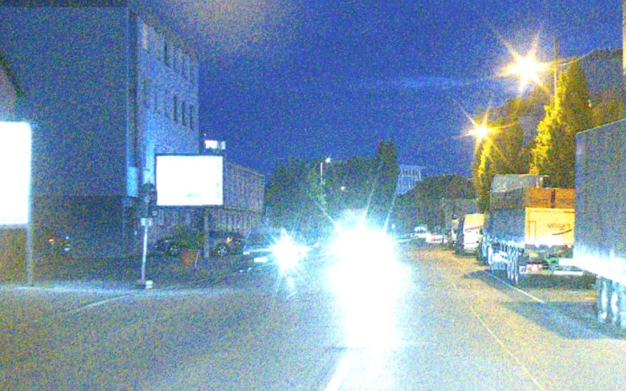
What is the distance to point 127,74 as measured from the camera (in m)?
61.8

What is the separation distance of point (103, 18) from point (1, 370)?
48.8m

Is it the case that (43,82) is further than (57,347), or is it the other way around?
(43,82)

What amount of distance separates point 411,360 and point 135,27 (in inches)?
2067

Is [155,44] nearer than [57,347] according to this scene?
No

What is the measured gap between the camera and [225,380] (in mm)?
12194

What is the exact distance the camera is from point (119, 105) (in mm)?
61680

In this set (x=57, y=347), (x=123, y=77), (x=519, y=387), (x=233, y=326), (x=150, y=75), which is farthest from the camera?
(x=150, y=75)

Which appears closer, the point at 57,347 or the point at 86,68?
the point at 57,347

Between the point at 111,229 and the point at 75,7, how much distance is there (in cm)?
1105

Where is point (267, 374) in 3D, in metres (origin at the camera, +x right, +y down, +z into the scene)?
(-0.48, 1.85, 12.66)

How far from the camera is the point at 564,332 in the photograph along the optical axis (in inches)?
694

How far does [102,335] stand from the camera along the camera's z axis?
19.7 metres

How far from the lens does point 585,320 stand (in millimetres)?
20173

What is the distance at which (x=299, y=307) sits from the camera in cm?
2445

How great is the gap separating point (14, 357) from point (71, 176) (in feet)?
151

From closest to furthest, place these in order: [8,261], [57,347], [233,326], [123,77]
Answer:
1. [57,347]
2. [233,326]
3. [8,261]
4. [123,77]

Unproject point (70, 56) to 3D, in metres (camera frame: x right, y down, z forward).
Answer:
(-12.35, -6.80, 61.94)

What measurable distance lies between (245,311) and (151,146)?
43935 mm

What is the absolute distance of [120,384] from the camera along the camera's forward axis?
12.4 m

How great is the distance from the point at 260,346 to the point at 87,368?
2.67 metres

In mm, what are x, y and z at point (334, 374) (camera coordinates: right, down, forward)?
(229, 1821, 12419)

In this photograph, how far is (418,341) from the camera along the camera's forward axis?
16.1 meters
